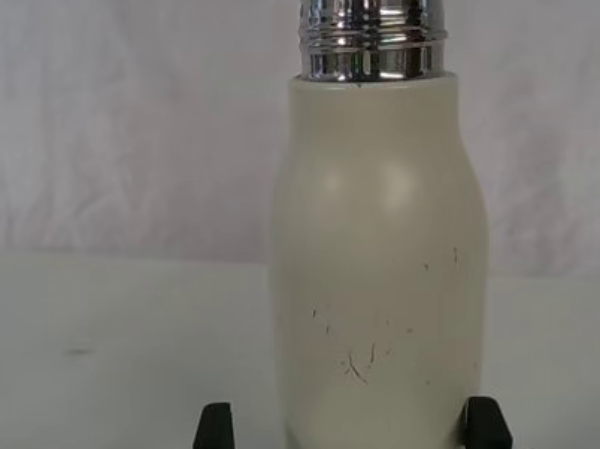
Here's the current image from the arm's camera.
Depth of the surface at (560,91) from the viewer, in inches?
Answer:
Looks like 19.8 inches.
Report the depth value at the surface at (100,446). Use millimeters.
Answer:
The surface at (100,446) sits about 327 millimeters away.
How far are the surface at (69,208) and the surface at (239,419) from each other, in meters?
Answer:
Roughly 0.392 meters in a straight line.
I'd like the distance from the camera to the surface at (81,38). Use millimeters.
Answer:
Around 576 millimeters.
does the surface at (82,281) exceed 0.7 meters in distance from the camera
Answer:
No
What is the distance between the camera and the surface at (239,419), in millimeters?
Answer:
The depth is 343 millimeters.
